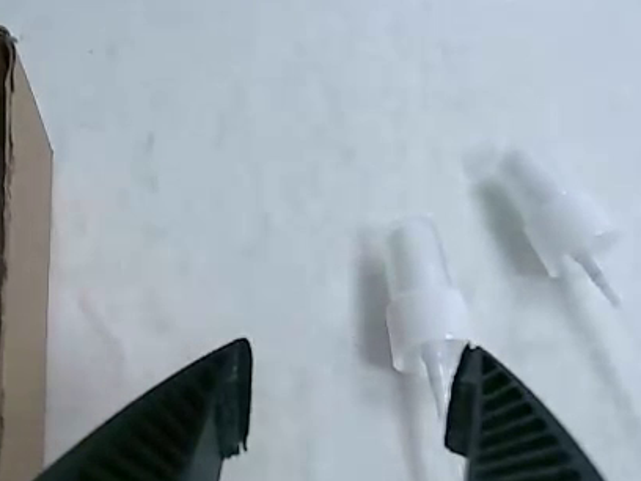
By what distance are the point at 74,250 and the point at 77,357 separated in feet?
0.116

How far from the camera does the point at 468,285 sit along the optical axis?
8.53 inches

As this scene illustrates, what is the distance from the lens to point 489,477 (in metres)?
0.101

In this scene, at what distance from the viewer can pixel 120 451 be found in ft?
0.328

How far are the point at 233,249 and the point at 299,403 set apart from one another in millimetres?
53

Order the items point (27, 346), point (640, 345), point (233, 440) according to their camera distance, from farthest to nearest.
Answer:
point (640, 345)
point (27, 346)
point (233, 440)

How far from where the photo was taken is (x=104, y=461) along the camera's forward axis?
0.098 metres

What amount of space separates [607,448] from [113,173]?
0.551 feet

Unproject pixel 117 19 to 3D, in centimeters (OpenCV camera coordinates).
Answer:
(-7.5, -8.1, 26.6)

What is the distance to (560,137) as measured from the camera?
9.91 inches

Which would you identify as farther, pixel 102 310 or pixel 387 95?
pixel 387 95

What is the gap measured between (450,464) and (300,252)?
0.076 meters

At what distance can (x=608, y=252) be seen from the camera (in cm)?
22.8

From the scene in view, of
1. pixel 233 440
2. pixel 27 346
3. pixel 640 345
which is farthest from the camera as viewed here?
pixel 640 345

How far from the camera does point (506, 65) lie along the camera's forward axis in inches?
10.59

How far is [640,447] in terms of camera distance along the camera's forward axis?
0.635ft

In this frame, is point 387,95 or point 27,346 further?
point 387,95

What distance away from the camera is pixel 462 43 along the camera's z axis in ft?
0.897

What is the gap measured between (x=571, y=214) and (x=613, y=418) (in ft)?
0.195

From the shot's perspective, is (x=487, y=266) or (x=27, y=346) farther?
(x=487, y=266)

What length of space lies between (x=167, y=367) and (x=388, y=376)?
0.204 ft

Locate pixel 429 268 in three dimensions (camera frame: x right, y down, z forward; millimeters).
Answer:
(30, 8, 198)

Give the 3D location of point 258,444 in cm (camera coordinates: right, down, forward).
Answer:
(-1.6, 5.4, 18.4)
